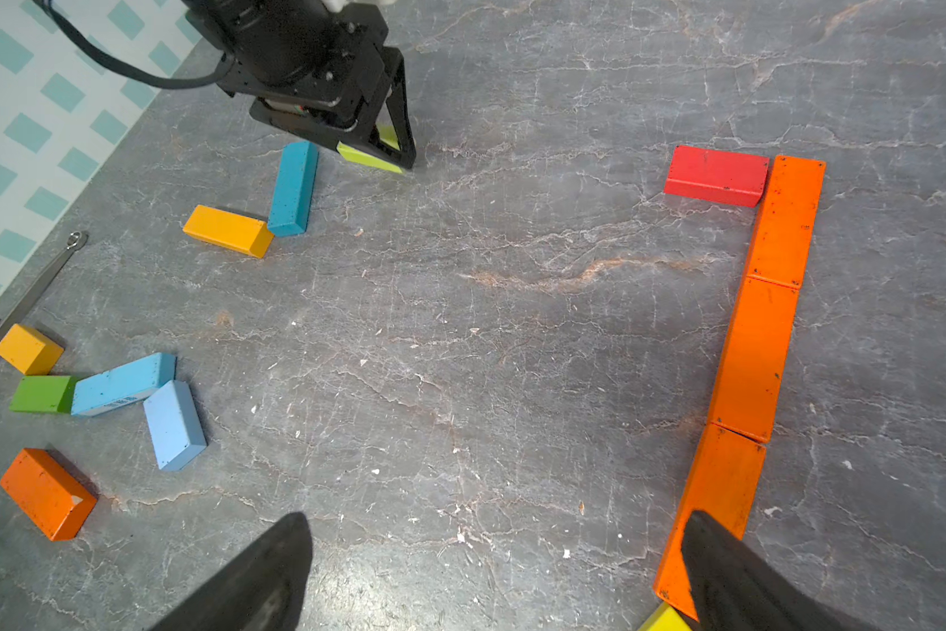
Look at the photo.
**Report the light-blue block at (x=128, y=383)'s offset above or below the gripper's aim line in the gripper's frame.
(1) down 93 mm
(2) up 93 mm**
(1) down 93 mm

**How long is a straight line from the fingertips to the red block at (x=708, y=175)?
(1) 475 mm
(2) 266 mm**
(2) 266 mm

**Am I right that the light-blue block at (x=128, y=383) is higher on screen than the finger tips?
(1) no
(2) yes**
(2) yes

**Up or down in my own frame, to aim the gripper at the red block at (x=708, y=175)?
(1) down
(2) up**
(2) up

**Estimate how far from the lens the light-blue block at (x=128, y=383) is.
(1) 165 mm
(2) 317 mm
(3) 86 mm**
(2) 317 mm

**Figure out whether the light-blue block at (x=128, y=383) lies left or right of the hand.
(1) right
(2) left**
(2) left

